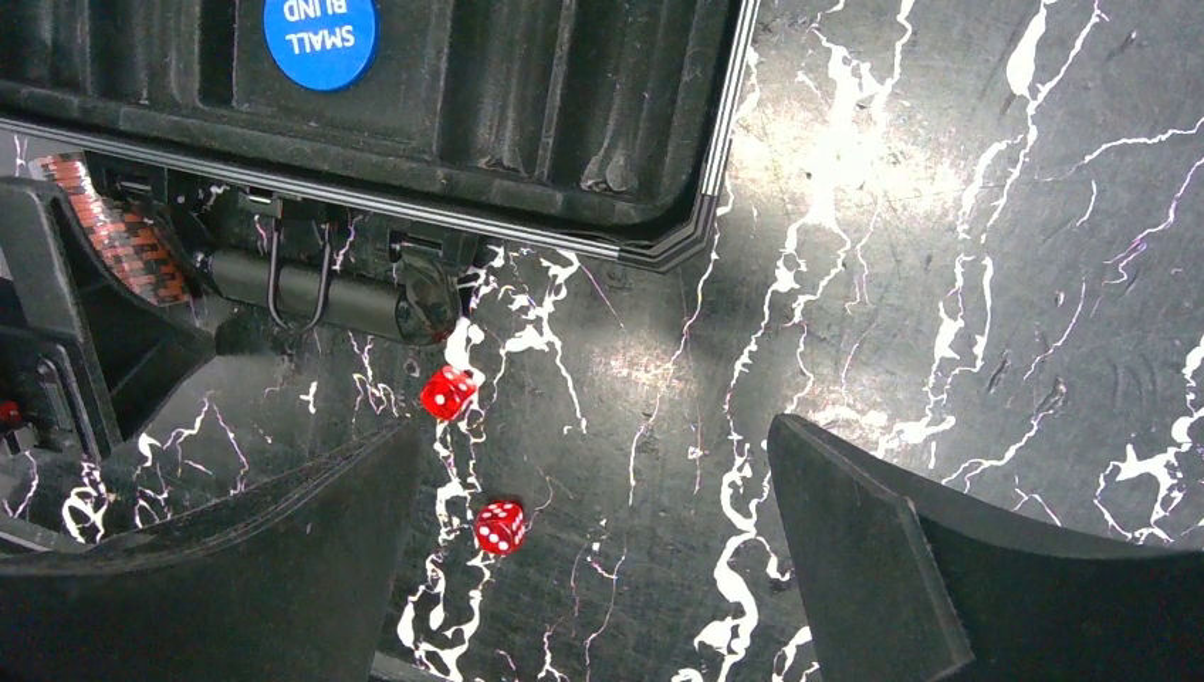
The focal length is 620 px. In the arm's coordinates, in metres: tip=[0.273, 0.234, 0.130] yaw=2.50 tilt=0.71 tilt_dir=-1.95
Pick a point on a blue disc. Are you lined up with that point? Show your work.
Blue disc: at (320, 31)
Going straight down, the gripper lands at: (638, 337)
Gap right in the image ≈ -0.126 m
Gap up in the image ≈ 0.122 m
Image right, in the arm's axes = (cos(yaw), sin(yaw)) = (cos(2.50), sin(2.50)) = (-0.801, 0.598)
Image up, in the arm's axes = (-sin(yaw), cos(yaw)) = (-0.598, -0.801)
Move = gap right * image right + gap up * image up = -0.126 * (-0.801, 0.598) + 0.122 * (-0.598, -0.801) = (0.028, -0.173) m
New position = tip + move = (0.273, 0.234) + (0.028, -0.173) = (0.301, 0.061) m
Distance to move = sqrt(0.028^2 + (-0.173)^2) = 0.175 m
Lined up (within 0.02 m)? 0.175 >= 0.02, so no
